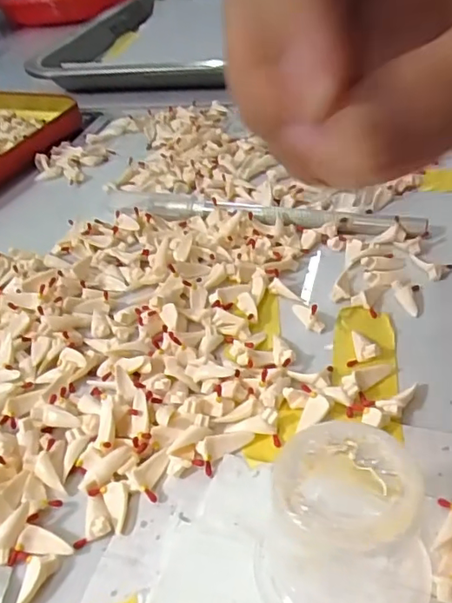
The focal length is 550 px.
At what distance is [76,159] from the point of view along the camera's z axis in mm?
326

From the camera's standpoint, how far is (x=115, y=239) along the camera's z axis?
0.814ft

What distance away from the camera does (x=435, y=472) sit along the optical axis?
13.9 centimetres

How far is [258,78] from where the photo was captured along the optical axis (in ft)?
0.371

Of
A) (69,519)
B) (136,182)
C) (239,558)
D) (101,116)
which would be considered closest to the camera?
(239,558)

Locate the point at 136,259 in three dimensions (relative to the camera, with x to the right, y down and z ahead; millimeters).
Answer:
(-37, -17, 234)

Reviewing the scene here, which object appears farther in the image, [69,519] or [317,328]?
[317,328]

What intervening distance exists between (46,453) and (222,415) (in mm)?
52

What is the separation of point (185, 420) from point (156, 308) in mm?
55

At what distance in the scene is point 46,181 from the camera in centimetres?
31.6

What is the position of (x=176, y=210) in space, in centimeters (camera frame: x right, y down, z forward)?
(-2.3, -4.2, 25.9)

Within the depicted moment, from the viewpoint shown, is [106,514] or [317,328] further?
[317,328]

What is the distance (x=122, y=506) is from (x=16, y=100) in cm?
34.4

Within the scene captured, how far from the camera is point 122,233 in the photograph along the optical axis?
0.822 ft

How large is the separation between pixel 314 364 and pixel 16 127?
0.286 meters

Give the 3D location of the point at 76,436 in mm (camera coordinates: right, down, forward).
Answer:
(-44, 40, 162)

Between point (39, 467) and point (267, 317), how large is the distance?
0.300ft

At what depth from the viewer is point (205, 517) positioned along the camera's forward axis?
0.444 feet

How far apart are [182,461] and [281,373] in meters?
0.044

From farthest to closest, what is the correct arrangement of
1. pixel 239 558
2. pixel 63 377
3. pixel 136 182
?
pixel 136 182
pixel 63 377
pixel 239 558

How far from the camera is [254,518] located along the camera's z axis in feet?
0.433

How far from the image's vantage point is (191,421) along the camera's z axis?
158 mm

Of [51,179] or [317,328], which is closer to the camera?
[317,328]
